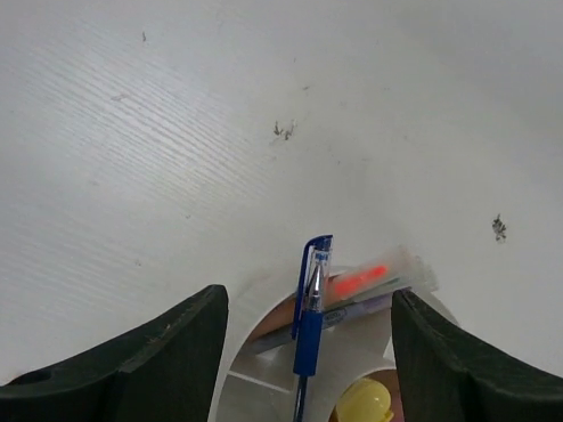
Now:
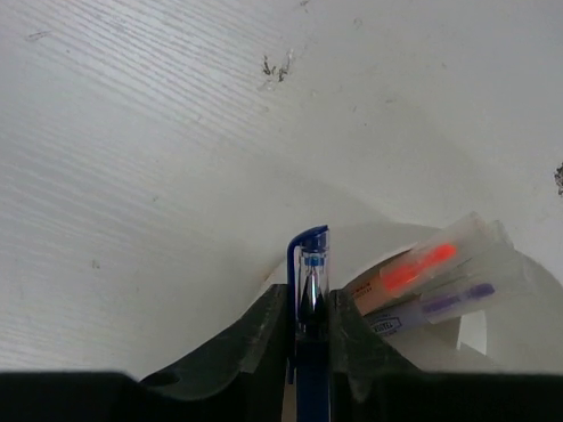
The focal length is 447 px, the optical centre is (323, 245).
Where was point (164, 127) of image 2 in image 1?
[200, 165]
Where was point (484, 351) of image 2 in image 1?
hidden
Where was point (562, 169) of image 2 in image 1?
[498, 221]
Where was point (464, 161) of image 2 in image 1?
[421, 208]
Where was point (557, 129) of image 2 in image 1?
[492, 189]
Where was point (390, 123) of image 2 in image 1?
[365, 176]
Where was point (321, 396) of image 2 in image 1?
moved
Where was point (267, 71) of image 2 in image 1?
[276, 132]
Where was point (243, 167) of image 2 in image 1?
[254, 198]
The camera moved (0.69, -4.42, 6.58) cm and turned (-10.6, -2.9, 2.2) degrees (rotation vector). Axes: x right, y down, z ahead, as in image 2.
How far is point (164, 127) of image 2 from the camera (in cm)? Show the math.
Same point in image 1: (200, 165)
Lens distortion: small
With the camera's turn undone = (200, 165) rotated by (10.6, 2.9, -2.2) degrees = (214, 82)
Parallax in x = 214 − 164 = 50 px
Pixels from centre = 214 − 323 = -109 px
Depth = (focal length × move right − pixels from centre × move ahead) ÷ parallax = (447 × 0.69 − (-109) × 6.58) ÷ 50 = (308.43 − (-717.22)) ÷ 50 = 1025.65 ÷ 50 = 20.5 cm
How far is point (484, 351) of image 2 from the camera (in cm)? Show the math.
Same point in image 1: hidden, so can't triangulate
Estimated depth ≈ 28.7 cm
